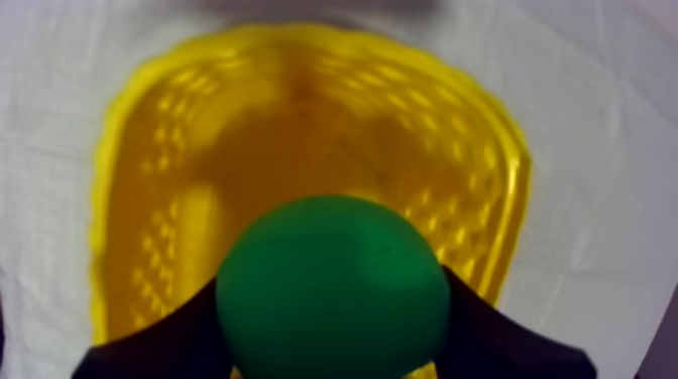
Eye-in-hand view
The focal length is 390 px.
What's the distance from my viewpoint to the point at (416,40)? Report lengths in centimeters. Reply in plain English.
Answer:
From the look of it, the point at (416,40) is 25.0 cm from the camera.
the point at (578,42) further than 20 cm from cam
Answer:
yep
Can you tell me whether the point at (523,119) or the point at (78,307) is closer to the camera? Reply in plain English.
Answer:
Of the point at (523,119) and the point at (78,307), the lower depth value goes to the point at (78,307).
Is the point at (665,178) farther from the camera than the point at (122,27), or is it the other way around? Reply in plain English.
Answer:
In terms of distance to the camera, between the point at (665,178) and the point at (122,27) the larger belongs to the point at (665,178).
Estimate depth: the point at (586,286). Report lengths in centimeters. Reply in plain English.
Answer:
Along the camera's viewing axis, the point at (586,286) is 35.5 cm out.
